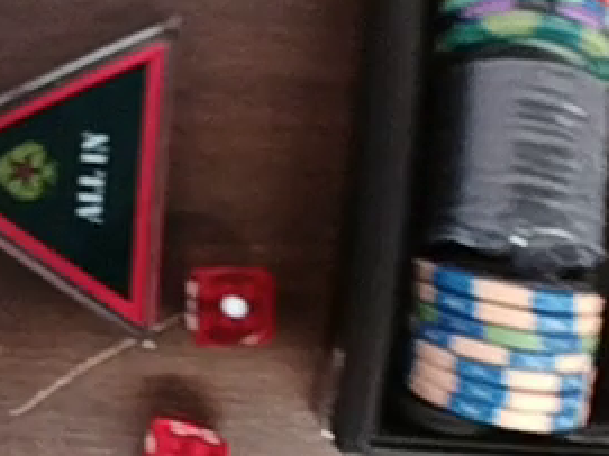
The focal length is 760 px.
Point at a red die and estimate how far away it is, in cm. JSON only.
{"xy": [228, 299], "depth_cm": 14.9}
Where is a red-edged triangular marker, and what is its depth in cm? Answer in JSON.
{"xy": [52, 167], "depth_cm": 15.6}
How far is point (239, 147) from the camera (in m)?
0.165
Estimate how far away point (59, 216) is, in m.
0.157
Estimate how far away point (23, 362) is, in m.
0.160
